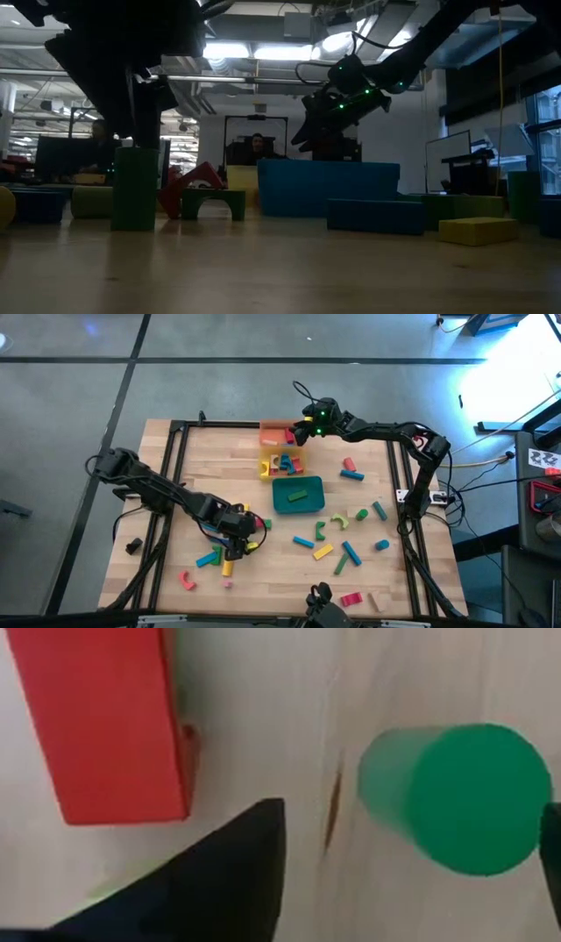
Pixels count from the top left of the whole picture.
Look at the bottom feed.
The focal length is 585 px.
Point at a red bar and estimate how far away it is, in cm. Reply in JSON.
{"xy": [99, 677], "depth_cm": 11.7}
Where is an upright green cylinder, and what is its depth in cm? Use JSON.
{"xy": [459, 799], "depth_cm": 11.1}
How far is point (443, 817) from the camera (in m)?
0.11
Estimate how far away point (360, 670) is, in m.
0.17
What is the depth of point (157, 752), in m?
0.13
